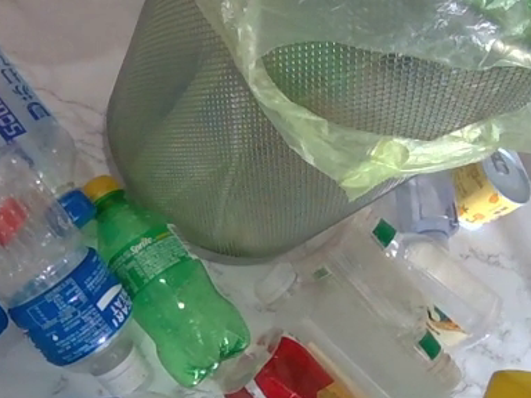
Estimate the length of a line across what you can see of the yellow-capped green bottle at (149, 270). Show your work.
Physical span ≈ 15.3 cm
Opposite edges: (87, 189), (219, 363)
Span in the image = √((219 − 87)² + (363 − 189)²) = 218 px
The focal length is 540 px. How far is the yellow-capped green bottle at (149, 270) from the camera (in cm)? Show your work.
Depth = focal length × physical span / span in the image = 540 × 15.3 / 218 = 37.9 cm
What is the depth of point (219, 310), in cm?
35.8
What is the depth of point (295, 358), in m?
0.37
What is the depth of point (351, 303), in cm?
42.3
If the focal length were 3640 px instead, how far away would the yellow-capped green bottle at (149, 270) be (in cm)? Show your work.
Depth = focal length × physical span / span in the image = 3640 × 15.3 / 218 = 255.5 cm
